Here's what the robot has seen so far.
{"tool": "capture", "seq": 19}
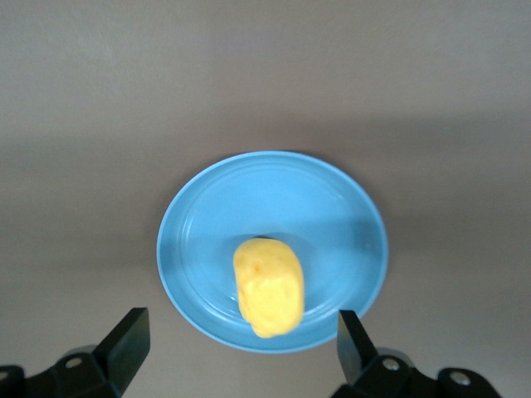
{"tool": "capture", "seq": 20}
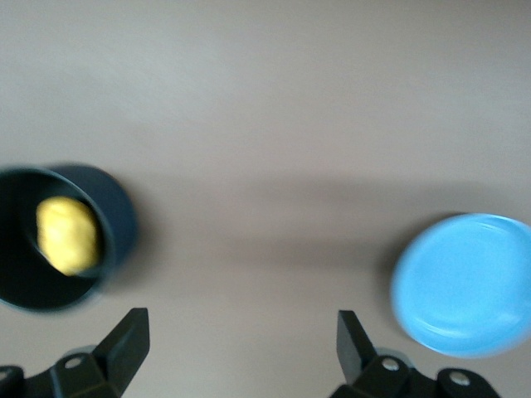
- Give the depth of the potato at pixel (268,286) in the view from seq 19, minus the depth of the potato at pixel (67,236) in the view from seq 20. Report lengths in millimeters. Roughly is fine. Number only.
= -117
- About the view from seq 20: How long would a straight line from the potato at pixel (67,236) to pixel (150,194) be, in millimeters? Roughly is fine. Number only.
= 106
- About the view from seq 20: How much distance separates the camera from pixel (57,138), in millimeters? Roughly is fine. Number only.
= 402
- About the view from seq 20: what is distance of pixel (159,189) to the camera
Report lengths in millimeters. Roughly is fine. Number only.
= 414
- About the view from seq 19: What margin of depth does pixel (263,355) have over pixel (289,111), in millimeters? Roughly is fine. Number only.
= 85
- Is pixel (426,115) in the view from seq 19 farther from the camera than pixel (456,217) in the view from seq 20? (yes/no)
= No
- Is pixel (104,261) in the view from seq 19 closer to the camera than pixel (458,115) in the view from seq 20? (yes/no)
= Yes
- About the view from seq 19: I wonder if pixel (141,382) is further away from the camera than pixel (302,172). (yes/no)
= Yes
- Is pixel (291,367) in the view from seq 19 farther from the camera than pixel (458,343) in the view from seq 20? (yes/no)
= No
